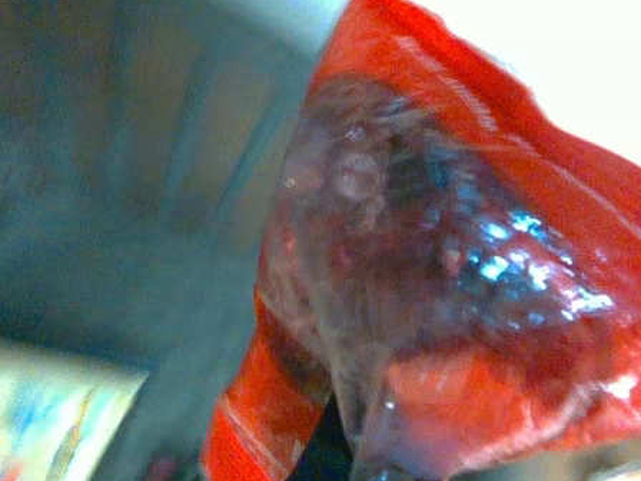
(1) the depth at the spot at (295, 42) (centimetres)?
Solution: 47.0
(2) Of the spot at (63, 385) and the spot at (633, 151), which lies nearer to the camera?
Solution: spot at (63, 385)
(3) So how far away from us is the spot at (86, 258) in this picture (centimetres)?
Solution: 36.0
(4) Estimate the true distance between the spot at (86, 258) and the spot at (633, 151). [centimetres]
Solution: 51.1
